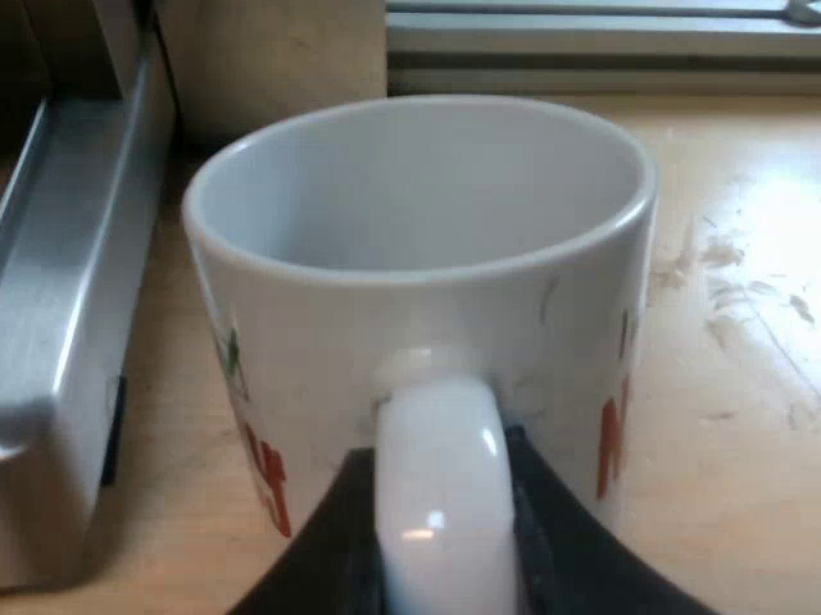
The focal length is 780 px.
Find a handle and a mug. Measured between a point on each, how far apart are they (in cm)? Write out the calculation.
Handle: pixel (443, 470), depth: about 9.3 cm
Mug: pixel (389, 306), depth: about 10.5 cm
Difference across the image: about 2.1 cm
Depth difference = 10.5 - 9.3 = 1.2 cm
Distance = sqrt(difference across the image^2 + depth difference^2) = sqrt(2.1^2 + 1.2^2) = 2.4 cm
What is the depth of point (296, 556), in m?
0.08
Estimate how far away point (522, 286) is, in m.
0.11
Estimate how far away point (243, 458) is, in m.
0.22
